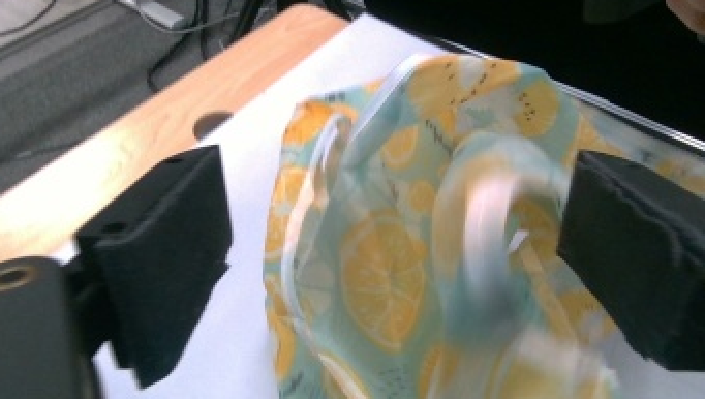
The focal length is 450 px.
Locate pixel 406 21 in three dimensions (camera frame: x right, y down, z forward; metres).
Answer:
(0.194, -0.635, 1.622)

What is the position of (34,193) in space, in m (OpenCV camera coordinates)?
(-0.279, -0.005, 0.399)

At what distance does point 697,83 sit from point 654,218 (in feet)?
4.819

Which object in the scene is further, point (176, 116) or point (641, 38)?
point (641, 38)

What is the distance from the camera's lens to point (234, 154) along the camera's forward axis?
1.361 ft

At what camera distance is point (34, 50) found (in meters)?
1.479

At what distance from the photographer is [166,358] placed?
0.259 ft

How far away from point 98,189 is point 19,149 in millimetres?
1053

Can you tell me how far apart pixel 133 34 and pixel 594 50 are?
4.905 ft

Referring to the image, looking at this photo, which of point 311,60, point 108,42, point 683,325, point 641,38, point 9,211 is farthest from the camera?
point 108,42

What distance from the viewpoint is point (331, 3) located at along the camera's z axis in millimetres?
1584

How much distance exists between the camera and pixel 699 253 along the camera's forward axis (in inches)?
2.61

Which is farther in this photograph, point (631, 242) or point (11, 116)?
point (11, 116)

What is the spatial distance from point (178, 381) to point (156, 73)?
1390mm

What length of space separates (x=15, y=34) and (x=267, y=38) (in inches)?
55.75

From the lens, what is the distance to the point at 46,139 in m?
1.249

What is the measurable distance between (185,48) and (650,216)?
66.51 inches

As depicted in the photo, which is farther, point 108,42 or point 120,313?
point 108,42

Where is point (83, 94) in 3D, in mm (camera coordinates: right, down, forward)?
(-806, -316, 1378)

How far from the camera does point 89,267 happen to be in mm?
71

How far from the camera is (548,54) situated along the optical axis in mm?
1395

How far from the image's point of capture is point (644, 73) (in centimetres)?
126.5

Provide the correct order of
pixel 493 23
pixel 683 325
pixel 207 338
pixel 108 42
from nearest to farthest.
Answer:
pixel 683 325 → pixel 207 338 → pixel 493 23 → pixel 108 42
